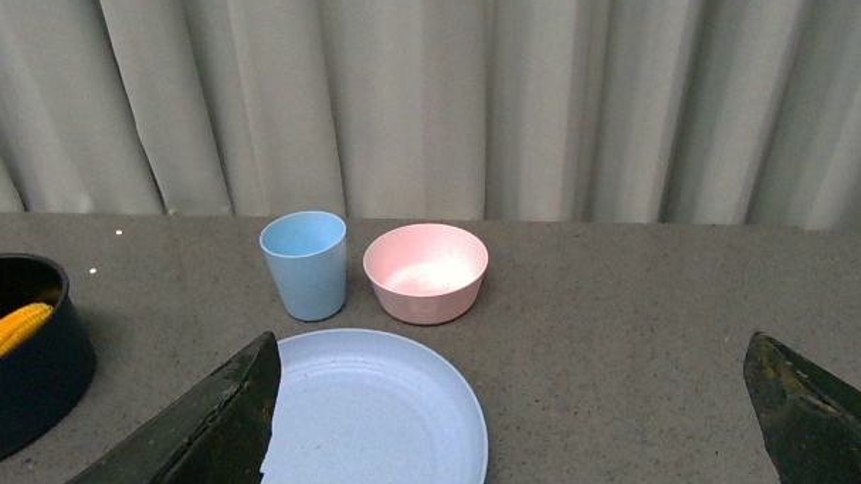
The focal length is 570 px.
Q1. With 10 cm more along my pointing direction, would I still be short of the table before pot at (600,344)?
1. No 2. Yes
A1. 2

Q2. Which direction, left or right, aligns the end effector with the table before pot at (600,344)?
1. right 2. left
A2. 1

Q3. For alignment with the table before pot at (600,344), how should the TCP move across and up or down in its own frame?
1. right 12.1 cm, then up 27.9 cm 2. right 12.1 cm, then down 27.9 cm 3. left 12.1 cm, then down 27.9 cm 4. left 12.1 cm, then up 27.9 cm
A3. 2

